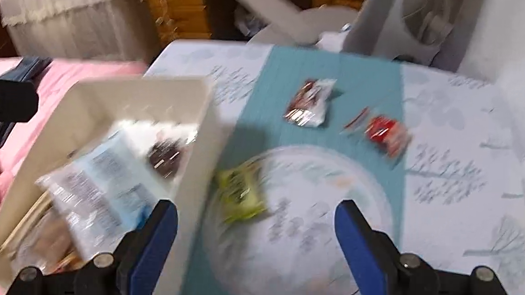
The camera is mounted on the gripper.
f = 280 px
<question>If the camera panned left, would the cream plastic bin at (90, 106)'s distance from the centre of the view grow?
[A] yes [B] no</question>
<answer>B</answer>
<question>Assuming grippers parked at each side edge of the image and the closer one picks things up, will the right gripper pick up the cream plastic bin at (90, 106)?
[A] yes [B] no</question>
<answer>B</answer>
